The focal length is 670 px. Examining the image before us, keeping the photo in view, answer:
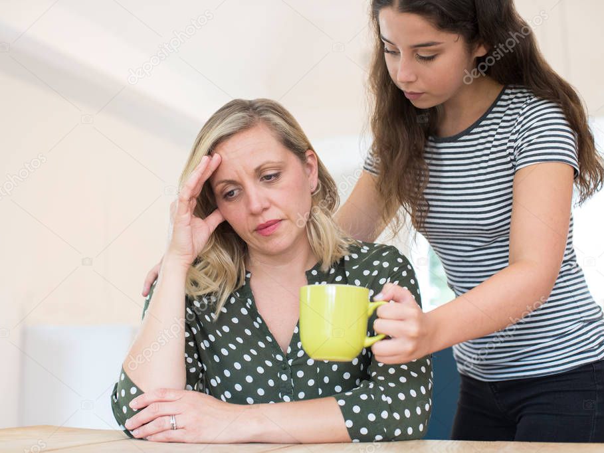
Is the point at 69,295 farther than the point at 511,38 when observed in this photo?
Yes

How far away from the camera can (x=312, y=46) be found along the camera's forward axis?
5094 mm

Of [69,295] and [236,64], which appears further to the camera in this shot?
[236,64]

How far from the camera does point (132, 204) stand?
4564 mm

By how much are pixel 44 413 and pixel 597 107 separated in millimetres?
4356

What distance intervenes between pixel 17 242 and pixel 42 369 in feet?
2.15

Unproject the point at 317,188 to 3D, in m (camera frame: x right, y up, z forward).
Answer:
(0.03, 0.08, 1.41)

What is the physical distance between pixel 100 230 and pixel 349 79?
8.39 feet

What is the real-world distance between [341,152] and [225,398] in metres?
5.29

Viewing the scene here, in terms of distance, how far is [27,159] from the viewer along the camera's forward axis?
11.4 feet

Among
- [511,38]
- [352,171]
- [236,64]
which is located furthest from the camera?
[352,171]

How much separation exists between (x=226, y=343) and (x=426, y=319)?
1.43 feet

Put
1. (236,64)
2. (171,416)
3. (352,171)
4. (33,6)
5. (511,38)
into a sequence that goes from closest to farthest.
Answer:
(171,416) < (511,38) < (33,6) < (236,64) < (352,171)

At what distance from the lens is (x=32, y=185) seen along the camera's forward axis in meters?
3.53

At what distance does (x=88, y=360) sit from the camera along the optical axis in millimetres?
3319

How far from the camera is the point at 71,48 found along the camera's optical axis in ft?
11.6

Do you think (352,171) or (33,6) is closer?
(33,6)

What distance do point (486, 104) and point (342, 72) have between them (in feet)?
14.7

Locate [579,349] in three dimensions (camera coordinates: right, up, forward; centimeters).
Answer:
(49, -22, 119)

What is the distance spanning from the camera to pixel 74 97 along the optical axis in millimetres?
3910

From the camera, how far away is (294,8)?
4.57 metres

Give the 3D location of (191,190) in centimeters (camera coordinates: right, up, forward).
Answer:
(-20, 6, 120)

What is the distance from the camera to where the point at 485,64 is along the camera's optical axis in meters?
1.23
